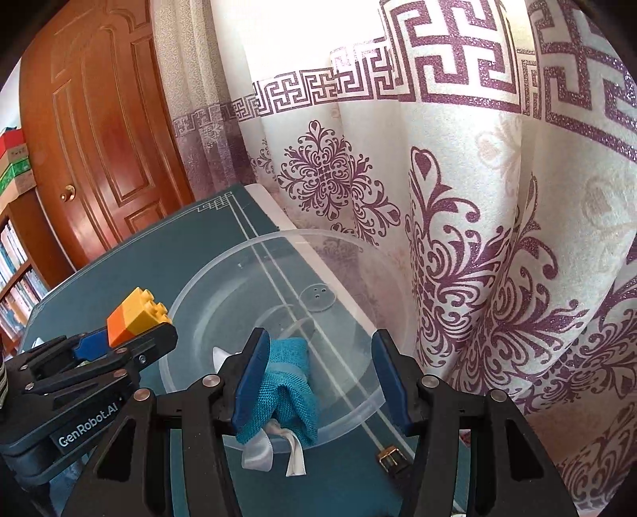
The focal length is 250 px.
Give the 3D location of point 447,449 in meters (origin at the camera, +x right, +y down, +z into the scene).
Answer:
(0.034, 0.047, 0.045)

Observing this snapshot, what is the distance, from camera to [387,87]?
127 millimetres

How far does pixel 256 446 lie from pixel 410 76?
161 mm

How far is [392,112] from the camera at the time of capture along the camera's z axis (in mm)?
136

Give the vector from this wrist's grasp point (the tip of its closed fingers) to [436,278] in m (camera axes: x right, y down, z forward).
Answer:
(0.056, -0.032, -0.019)

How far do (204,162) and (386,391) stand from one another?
0.607 metres

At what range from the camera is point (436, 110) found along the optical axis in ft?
0.209

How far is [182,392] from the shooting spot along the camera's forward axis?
70 millimetres

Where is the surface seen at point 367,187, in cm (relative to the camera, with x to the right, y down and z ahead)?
(4.1, -7.1, 20.1)

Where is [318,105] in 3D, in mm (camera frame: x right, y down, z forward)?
(-2, -202, 253)

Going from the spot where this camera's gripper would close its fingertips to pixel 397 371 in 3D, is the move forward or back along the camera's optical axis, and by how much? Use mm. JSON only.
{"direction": "back", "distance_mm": 47}

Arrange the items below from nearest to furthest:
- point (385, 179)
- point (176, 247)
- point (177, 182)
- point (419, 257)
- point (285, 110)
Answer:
point (419, 257), point (385, 179), point (285, 110), point (176, 247), point (177, 182)

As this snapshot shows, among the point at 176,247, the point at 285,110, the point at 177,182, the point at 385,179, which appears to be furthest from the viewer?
the point at 177,182

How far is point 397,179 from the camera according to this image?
16.9cm

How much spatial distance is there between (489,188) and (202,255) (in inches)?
14.04

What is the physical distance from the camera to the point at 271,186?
48.4 cm

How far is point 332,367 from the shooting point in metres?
0.184

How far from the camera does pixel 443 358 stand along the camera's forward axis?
0.137 m

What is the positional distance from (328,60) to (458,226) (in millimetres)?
273

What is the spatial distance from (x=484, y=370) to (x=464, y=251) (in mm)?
63

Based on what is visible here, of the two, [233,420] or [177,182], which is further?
[177,182]

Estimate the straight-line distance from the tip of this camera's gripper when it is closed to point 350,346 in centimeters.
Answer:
7.7

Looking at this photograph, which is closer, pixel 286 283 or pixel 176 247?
pixel 286 283

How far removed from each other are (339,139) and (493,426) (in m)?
0.326

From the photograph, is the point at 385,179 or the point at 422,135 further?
the point at 385,179

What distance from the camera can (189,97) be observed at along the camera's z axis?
39.9cm

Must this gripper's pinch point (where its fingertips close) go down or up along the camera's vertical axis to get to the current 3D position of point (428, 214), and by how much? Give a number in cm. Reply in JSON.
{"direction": "up", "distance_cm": 6.1}
